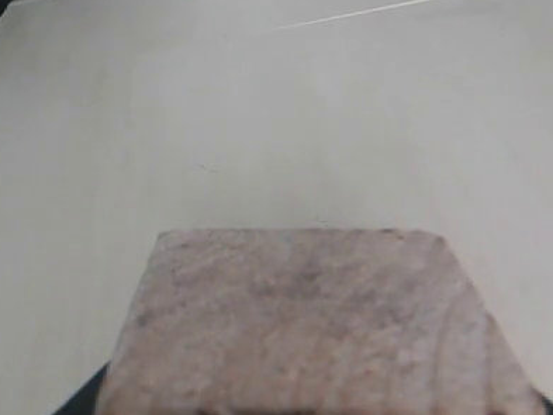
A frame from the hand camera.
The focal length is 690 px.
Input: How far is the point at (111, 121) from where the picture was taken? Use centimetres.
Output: 63.2cm
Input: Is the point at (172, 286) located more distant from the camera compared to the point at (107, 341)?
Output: no
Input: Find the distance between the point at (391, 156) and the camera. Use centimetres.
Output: 51.2cm
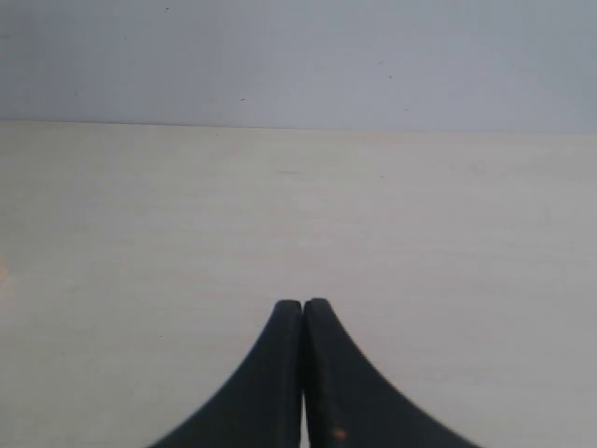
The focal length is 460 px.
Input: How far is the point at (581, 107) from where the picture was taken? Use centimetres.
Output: 64.8cm
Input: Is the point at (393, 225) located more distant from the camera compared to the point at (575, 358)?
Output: yes
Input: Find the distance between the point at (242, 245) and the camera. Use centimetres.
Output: 44.5cm
